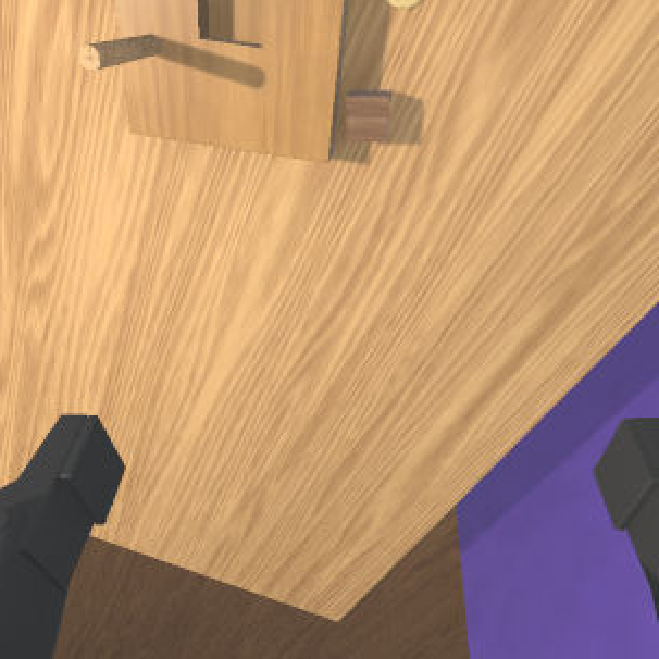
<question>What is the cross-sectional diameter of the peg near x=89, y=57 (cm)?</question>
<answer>1</answer>
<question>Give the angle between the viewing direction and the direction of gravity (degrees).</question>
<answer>32</answer>
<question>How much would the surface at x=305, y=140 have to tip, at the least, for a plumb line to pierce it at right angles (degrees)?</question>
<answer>0</answer>
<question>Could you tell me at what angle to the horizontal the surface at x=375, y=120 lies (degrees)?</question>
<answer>0</answer>
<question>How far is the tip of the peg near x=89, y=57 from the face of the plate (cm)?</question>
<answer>7</answer>
